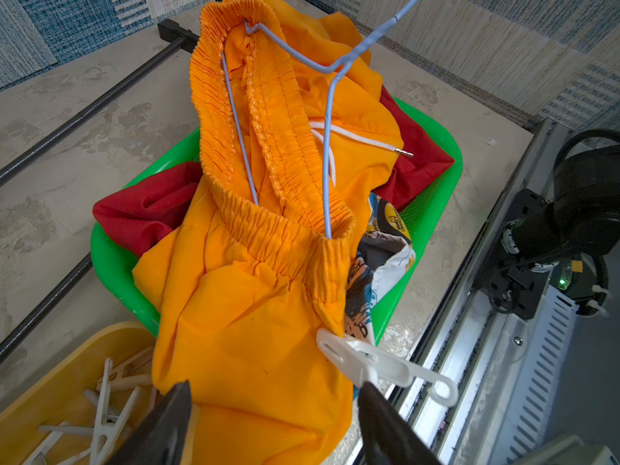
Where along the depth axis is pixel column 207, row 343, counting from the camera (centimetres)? 16.8 centimetres
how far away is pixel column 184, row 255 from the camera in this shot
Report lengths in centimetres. 18.9 centimetres
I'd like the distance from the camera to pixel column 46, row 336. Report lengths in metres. 0.245 metres
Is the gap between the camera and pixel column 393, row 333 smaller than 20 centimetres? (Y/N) N
